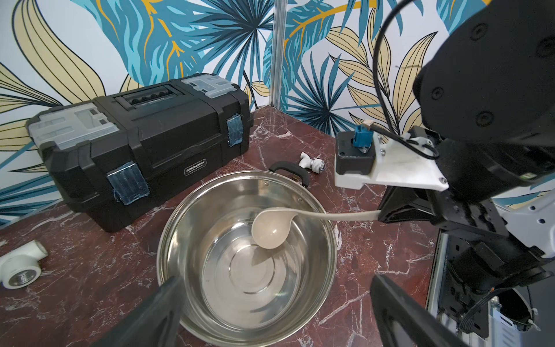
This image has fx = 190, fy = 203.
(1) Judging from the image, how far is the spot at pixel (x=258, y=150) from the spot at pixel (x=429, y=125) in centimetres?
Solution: 54.8 centimetres
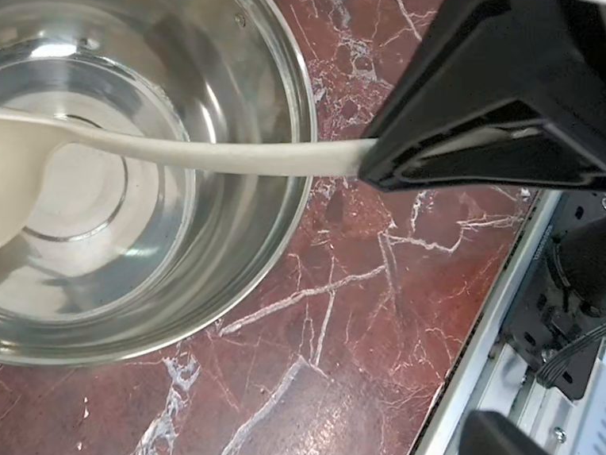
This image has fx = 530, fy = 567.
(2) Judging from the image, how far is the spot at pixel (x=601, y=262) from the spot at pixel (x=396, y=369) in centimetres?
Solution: 18.4 centimetres
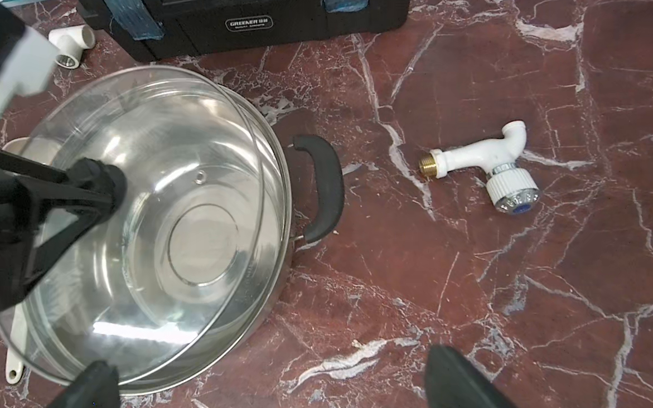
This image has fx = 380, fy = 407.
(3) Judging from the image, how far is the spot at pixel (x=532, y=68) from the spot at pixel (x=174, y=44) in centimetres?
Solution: 43.9 centimetres
